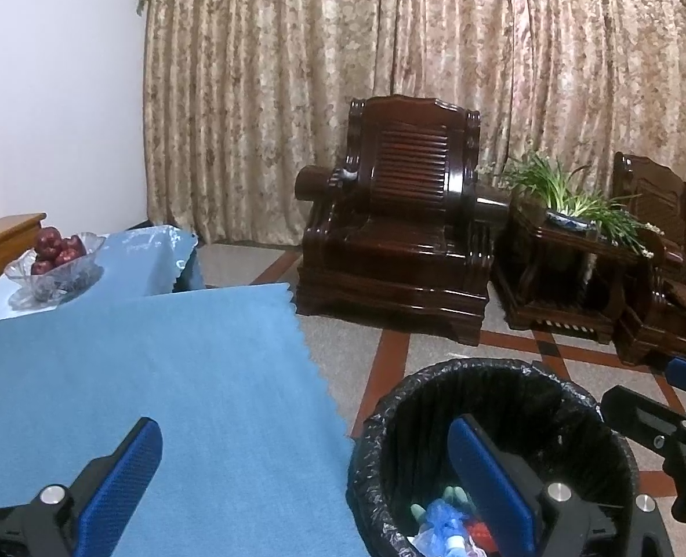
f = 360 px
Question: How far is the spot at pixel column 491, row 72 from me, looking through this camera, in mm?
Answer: 1647 mm

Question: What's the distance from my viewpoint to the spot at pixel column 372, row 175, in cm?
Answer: 182.9 cm

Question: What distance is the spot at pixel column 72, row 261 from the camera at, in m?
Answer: 0.572 m

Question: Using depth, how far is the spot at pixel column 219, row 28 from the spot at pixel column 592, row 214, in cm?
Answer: 240.0 cm

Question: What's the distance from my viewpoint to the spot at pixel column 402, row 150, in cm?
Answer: 178.0 cm

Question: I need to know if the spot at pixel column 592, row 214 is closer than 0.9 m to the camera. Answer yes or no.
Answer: no

